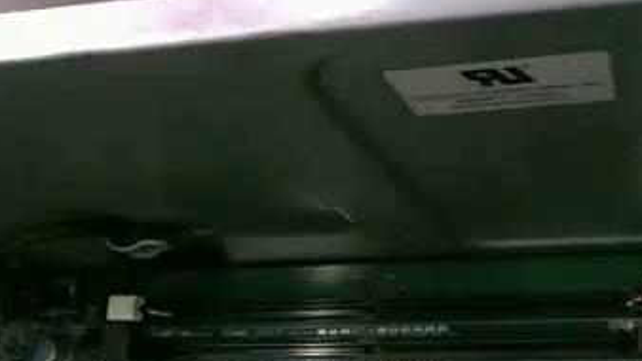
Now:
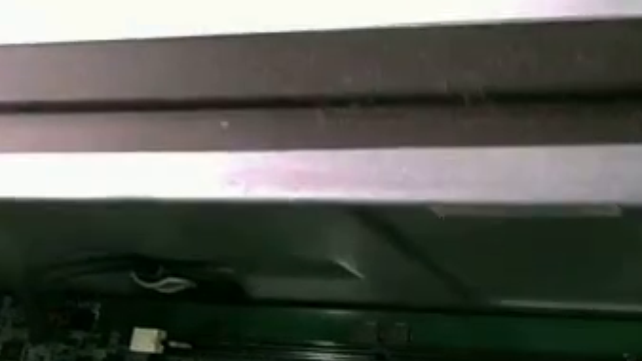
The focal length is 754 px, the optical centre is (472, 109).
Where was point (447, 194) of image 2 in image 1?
[424, 11]
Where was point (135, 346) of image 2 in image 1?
[112, 315]
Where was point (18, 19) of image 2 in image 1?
out of view
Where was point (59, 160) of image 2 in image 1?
out of view
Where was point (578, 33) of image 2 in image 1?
out of view
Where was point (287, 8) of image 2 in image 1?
out of view
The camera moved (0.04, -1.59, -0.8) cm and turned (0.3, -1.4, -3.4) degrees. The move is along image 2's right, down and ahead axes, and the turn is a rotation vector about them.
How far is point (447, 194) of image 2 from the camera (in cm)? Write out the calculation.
In image 1: (424, 11)
Lens distortion: small
Without the rotation = (424, 11) rotated by (-0.3, 1.4, 3.4) degrees = (448, 13)
Parallax in y = 13 − 194 = -181 px
Pixels from centre = 13 − 109 = -96 px
Depth = (focal length × move down − pixels from centre × move ahead) ÷ parallax = (754 × (-1.59) − (-96) × (-0.8)) ÷ (-181) = (-1198.86 − 76.8) ÷ (-181) = -1275.66 ÷ (-181) = 7.0 cm
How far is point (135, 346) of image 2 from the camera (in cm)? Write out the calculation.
In image 1: (112, 315)
Lens distortion: small
Without the rotation = (112, 315) rotated by (-0.3, 1.4, 3.4) degrees = (122, 296)
Parallax in y = 296 − 346 = -50 px
Pixels from centre = 296 − 109 = 187 px
Depth = (focal length × move down − pixels from centre × move ahead) ÷ parallax = (754 × (-1.59) − 187 × (-0.8)) ÷ (-50) = (-1198.86 − (-149.6)) ÷ (-50) = -1049.26 ÷ (-50) = 21.0 cm
